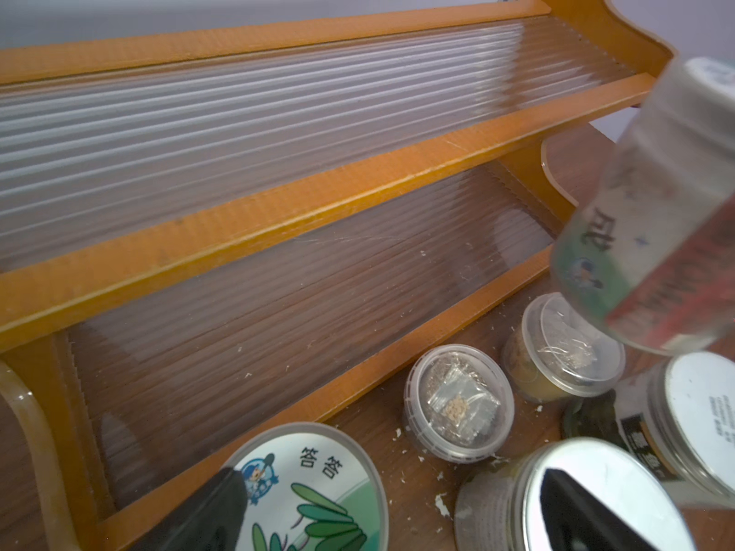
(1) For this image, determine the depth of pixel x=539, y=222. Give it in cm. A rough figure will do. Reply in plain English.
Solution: The estimated depth of pixel x=539, y=222 from the camera is 37 centimetres.
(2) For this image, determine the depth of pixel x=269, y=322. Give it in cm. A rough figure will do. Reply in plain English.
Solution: The estimated depth of pixel x=269, y=322 from the camera is 27 centimetres.
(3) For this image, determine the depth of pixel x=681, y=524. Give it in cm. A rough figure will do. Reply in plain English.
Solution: The estimated depth of pixel x=681, y=524 from the camera is 13 centimetres.
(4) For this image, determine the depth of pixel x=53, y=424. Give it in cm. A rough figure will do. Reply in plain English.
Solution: The estimated depth of pixel x=53, y=424 from the camera is 19 centimetres.
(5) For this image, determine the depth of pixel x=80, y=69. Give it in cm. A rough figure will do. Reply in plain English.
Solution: The estimated depth of pixel x=80, y=69 from the camera is 16 centimetres.
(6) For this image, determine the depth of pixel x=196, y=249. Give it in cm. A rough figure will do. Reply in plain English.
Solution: The estimated depth of pixel x=196, y=249 from the camera is 11 centimetres.
